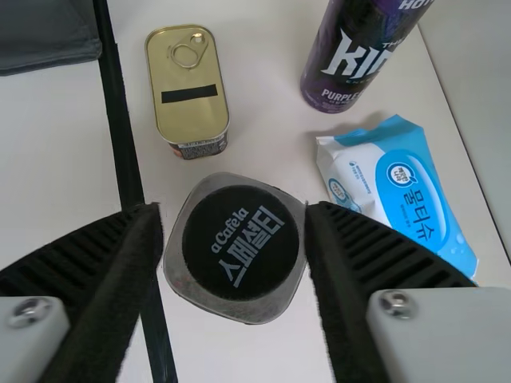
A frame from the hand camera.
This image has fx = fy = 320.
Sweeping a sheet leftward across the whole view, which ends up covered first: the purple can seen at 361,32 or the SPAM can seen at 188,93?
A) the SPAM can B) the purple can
B)
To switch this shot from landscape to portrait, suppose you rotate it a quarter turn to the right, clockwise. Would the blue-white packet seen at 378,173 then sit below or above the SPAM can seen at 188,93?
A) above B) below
B)
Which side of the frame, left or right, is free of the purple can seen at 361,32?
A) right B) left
B)
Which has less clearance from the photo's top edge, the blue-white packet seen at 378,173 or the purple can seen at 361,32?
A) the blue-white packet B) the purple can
B)
